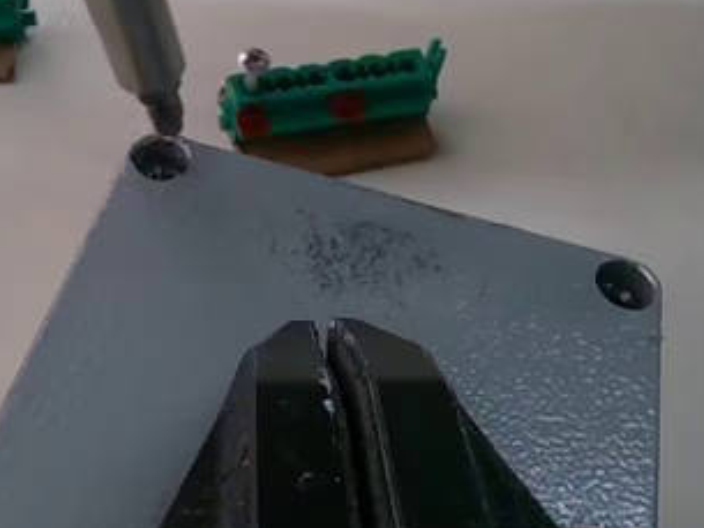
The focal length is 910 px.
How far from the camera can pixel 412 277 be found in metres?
0.12

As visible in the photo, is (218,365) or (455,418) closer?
(455,418)

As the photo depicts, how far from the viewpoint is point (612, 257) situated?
0.409ft

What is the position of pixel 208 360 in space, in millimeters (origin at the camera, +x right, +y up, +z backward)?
(-17, -11, -104)

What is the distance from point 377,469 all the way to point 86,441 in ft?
0.13

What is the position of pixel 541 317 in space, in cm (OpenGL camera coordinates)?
(2.3, -0.7, -11.7)

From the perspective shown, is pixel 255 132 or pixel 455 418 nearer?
pixel 455 418

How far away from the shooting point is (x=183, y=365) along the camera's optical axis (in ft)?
0.34

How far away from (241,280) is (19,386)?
29mm

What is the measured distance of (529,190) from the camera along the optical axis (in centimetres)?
20.9

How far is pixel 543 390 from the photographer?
111 mm

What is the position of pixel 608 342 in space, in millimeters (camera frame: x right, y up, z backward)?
(31, -10, -117)

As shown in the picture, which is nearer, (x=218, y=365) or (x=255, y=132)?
(x=218, y=365)

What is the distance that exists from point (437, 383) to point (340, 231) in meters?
0.04

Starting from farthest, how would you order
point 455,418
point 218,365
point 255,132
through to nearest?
point 255,132
point 218,365
point 455,418

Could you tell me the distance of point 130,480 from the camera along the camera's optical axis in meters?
0.09

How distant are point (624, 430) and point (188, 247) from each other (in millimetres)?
57

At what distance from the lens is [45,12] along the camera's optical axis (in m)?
0.22

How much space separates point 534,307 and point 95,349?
5.5 centimetres

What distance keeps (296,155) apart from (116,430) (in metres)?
0.11

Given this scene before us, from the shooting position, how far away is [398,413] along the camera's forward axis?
76 mm

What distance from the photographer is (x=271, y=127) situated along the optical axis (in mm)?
194

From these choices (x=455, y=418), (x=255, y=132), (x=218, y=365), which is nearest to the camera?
(x=455, y=418)
